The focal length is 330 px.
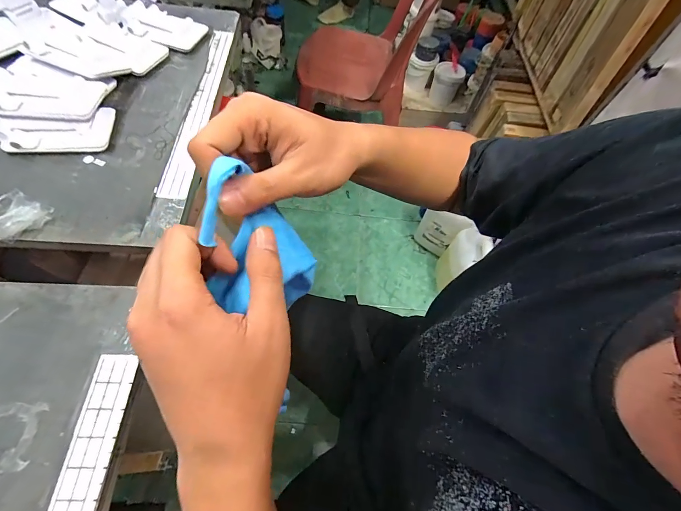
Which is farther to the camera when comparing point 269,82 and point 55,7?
point 269,82

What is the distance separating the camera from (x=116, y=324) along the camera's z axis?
0.974 feet

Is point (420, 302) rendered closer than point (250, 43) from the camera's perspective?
Yes

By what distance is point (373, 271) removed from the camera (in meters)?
1.254

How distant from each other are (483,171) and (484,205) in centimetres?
3.5

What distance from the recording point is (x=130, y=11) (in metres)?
0.480

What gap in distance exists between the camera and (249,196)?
0.192 meters

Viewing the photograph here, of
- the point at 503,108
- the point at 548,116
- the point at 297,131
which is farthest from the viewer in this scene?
the point at 503,108

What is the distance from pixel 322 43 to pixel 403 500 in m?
1.417

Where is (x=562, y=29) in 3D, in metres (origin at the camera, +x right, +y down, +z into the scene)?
(0.550, -0.561, 0.807)

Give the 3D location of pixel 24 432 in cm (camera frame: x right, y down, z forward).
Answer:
(-24.5, 13.7, 25.4)

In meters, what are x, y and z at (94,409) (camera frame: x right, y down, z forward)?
(-0.199, 0.125, 0.265)

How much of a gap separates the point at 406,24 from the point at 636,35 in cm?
99.6

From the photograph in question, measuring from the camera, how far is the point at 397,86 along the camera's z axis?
114.6 centimetres

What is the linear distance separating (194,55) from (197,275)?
0.449 meters

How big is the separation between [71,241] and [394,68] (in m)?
1.006

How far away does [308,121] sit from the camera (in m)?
0.216

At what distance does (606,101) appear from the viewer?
0.680m

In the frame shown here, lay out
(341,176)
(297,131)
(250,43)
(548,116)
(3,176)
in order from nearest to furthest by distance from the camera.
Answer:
(297,131), (341,176), (3,176), (548,116), (250,43)

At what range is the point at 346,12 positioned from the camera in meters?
2.004

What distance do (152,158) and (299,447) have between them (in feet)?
2.972

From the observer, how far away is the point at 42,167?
14.37 inches
